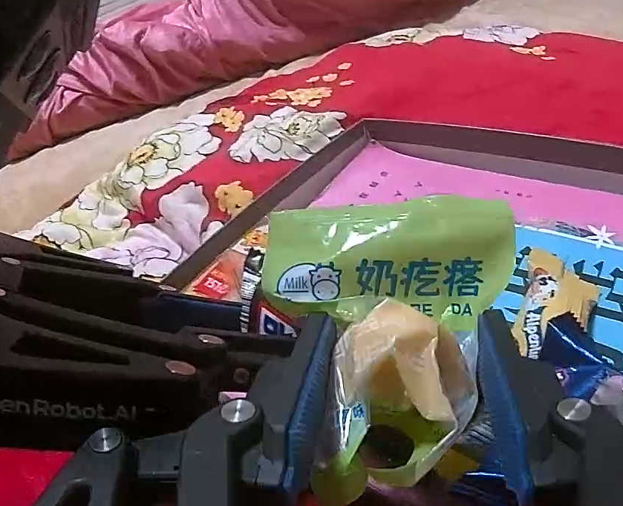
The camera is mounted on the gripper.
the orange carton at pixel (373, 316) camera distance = can't see any orange carton
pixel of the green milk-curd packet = (395, 281)
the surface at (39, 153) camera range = 72 centimetres
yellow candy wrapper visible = yes
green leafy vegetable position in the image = no green leafy vegetable in this image
